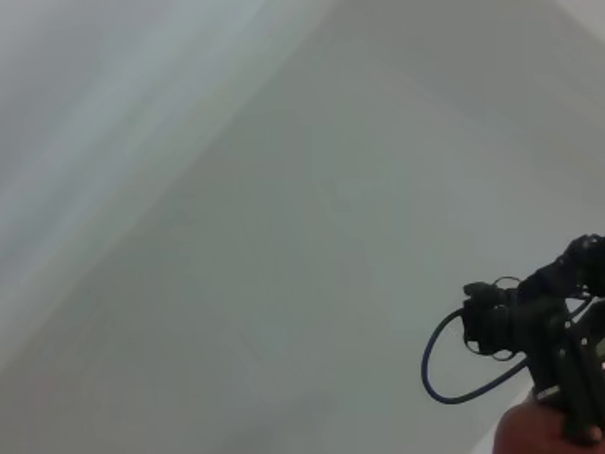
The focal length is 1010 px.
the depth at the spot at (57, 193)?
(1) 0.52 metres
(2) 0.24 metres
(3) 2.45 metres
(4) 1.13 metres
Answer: (4)
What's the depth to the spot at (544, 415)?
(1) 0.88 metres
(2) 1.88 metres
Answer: (1)
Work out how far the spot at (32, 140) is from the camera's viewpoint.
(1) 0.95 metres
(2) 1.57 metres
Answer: (1)
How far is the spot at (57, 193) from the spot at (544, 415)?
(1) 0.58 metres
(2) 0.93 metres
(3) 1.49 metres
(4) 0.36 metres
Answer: (1)
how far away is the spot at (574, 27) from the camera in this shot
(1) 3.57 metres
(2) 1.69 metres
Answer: (2)
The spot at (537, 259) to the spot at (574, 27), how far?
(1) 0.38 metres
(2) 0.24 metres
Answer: (1)
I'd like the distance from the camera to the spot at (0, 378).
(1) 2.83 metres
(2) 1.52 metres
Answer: (2)
